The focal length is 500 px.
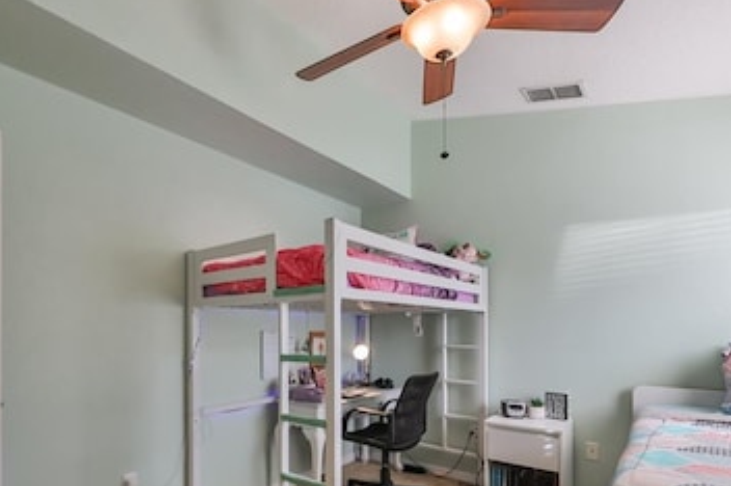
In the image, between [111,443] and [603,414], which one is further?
[603,414]

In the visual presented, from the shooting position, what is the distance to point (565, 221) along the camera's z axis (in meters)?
3.79

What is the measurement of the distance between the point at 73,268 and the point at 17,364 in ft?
1.64

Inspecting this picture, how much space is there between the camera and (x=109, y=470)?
217 cm

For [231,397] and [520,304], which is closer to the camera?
[231,397]

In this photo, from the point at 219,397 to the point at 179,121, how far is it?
64.0 inches

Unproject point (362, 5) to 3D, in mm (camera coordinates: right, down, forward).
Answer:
(-58, -1165, 2661)

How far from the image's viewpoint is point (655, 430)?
2.48m

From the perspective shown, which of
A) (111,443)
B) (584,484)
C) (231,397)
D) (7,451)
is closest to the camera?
(7,451)

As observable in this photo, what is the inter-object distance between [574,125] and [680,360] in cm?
168

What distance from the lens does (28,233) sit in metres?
1.98

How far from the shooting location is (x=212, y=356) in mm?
2857

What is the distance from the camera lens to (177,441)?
256 cm

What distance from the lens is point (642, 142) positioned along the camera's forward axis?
3681 millimetres

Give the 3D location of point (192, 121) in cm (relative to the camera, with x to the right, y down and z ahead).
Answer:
(-94, -63, 259)

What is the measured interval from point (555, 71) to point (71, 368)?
3185mm

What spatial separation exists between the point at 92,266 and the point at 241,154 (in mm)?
1223

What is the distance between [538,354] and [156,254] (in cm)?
273

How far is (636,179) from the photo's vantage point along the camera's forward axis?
12.0 feet

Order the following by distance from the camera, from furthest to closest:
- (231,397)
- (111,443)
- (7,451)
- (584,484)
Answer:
(584,484), (231,397), (111,443), (7,451)

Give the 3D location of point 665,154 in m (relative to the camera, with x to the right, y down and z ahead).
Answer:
(1.83, -0.52, 3.62)

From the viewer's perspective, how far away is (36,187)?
6.67 ft

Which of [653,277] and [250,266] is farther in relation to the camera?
[653,277]
